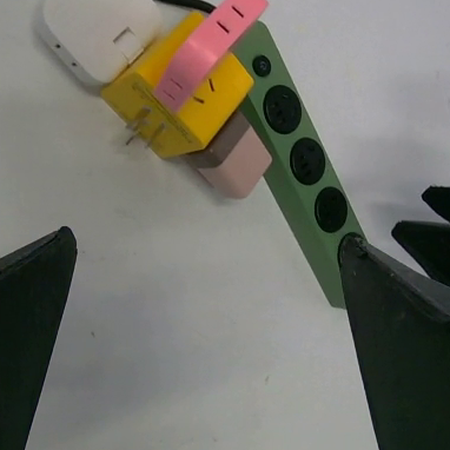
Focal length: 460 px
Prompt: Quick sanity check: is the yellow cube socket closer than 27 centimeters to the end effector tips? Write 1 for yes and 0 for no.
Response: 1

